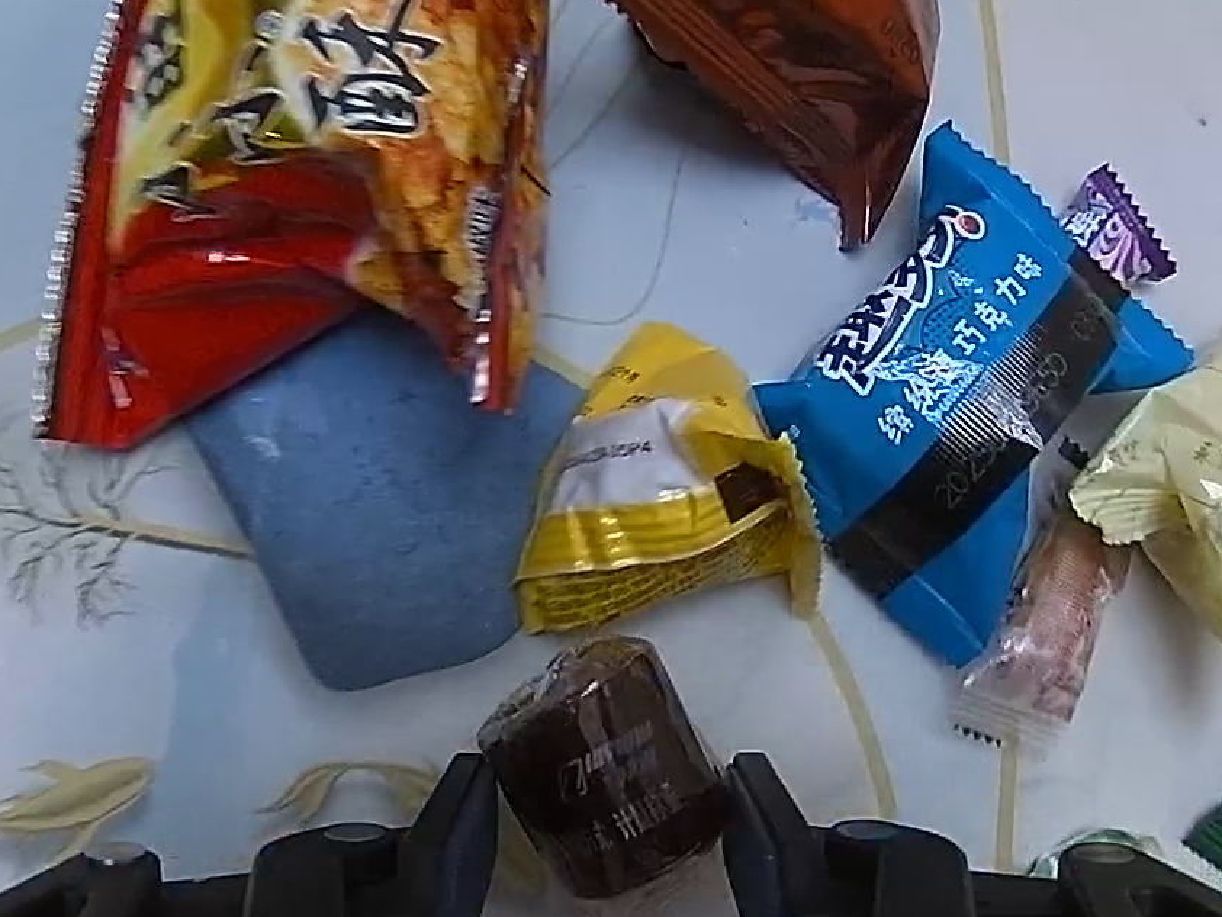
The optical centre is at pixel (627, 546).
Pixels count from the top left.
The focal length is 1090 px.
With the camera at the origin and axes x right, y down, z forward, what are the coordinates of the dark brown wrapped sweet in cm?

(-0.1, 3.4, 13.5)

